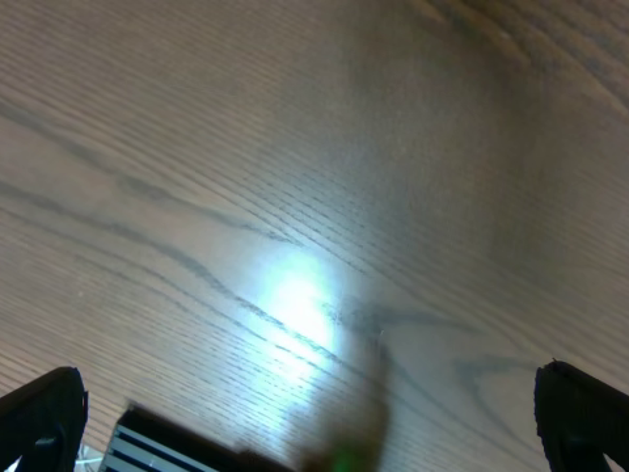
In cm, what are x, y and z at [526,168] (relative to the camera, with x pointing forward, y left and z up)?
(29.3, -14.8, 4.7)

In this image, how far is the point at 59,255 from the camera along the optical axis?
13.86 inches

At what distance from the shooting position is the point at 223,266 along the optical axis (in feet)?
1.105

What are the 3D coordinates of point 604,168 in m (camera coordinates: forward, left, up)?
(0.287, -0.200, 0.047)

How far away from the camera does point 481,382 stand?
0.333 meters

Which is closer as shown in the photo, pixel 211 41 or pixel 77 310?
pixel 211 41

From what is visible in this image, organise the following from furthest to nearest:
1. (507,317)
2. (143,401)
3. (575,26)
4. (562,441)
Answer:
(143,401) → (507,317) → (575,26) → (562,441)

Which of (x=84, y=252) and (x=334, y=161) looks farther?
(x=84, y=252)

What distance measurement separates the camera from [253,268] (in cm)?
33.4

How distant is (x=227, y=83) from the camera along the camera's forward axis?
0.305 meters

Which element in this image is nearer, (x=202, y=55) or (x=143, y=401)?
(x=202, y=55)

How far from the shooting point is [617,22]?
26.6 centimetres

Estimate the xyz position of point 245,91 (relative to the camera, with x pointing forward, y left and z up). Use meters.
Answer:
(0.304, 0.049, 0.103)

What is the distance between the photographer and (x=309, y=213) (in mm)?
319

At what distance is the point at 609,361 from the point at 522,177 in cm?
16.0

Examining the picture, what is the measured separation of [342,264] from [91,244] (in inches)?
8.02

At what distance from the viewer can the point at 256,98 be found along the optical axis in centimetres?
30.5

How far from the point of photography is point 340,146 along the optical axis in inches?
12.02

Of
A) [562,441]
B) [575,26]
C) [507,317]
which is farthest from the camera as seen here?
[507,317]

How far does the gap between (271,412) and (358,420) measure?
7.4cm

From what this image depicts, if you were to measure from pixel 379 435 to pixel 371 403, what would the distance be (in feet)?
0.105

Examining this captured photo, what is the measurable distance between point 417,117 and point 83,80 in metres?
0.246

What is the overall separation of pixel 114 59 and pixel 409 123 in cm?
21.8
